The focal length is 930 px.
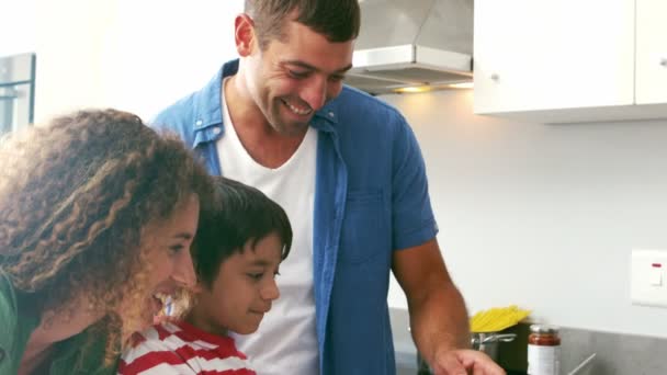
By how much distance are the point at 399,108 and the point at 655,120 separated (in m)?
0.72

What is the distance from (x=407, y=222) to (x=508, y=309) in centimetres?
93

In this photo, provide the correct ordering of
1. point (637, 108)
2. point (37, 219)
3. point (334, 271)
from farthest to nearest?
point (637, 108), point (334, 271), point (37, 219)

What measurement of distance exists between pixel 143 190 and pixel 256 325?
1.25 ft

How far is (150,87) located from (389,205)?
5.74ft

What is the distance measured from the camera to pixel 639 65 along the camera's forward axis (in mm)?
1884

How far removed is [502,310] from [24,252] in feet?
5.77

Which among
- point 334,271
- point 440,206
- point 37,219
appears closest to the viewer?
point 37,219

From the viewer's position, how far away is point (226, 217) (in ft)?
3.40

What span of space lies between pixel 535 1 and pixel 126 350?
4.62ft

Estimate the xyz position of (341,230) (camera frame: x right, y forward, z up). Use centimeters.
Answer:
(1, 137, -6)

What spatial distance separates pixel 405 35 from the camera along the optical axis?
7.55 ft

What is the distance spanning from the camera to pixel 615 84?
6.26ft

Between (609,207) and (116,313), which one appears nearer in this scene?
(116,313)

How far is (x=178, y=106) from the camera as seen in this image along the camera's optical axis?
1385 mm

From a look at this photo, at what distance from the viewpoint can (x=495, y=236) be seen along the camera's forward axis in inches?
95.1

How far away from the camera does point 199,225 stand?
101 centimetres

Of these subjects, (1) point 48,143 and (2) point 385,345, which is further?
(2) point 385,345

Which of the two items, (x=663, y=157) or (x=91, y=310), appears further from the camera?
(x=663, y=157)

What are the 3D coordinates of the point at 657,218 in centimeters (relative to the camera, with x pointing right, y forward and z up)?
(75, 213, -7)

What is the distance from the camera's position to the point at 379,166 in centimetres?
143

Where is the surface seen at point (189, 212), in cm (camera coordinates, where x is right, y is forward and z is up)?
(-13, 81, -2)

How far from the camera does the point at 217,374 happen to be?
1035 millimetres
